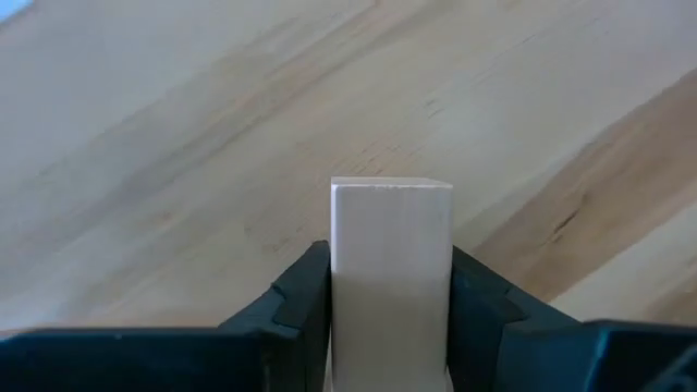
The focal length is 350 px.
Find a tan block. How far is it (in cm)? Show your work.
Pixel: (389, 250)
Endpoints: (331, 284), (450, 284)
Apparent size = 450 - 331 = 119 px
Physical size ≈ 2.8 cm
Distance = focal length · physical size / apparent size = 350 · 2.8 / 119 = 8.2 cm
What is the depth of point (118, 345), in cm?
3.5
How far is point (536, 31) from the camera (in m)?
0.12
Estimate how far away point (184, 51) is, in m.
0.11
